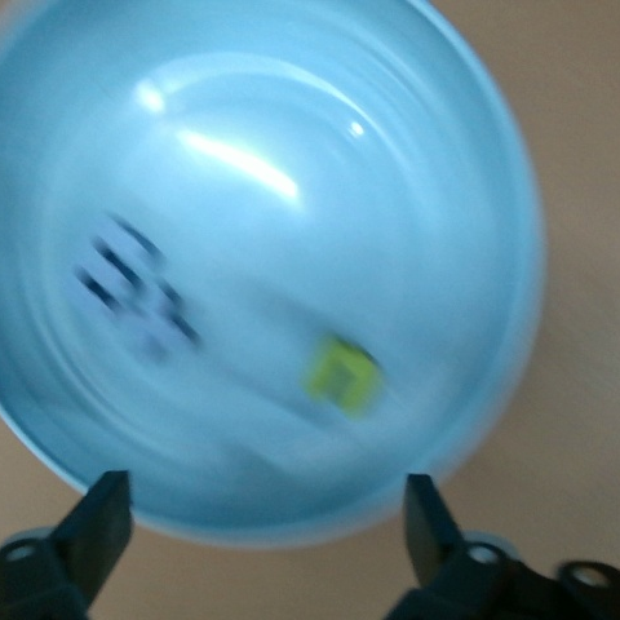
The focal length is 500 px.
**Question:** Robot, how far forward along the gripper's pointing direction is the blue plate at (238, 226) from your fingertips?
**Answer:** 2.6 centimeters

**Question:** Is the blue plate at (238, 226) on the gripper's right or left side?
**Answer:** Left

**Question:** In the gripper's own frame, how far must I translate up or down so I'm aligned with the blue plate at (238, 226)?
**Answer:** Up by 9.3 centimeters

